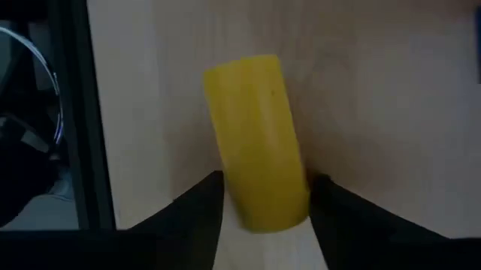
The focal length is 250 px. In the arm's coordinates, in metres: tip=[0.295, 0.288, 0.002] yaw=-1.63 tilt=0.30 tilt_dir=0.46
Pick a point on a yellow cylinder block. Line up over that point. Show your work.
Yellow cylinder block: pixel (255, 139)
Spot straight below the gripper: (266, 177)
Gap right in the picture ≈ -0.002 m
Gap up in the picture ≈ 0.019 m
Picture right, in the arm's axes = (cos(yaw), sin(yaw)) = (cos(-1.63), sin(-1.63)) = (-0.059, -0.998)
Picture up, in the arm's axes = (-sin(yaw), cos(yaw)) = (0.998, -0.059)
Move = gap right × picture right + gap up × picture up = -0.002 × (-0.059, -0.998) + 0.019 × (0.998, -0.059) = (0.019, 0.001) m
Target = tip + move = (0.295, 0.288) + (0.019, 0.001) = (0.314, 0.289) m
Length of the move = √(0.019² + 0.001²) = 0.019 m
Already lined up (within 0.02 m)? 0.019 < 0.02, so yes
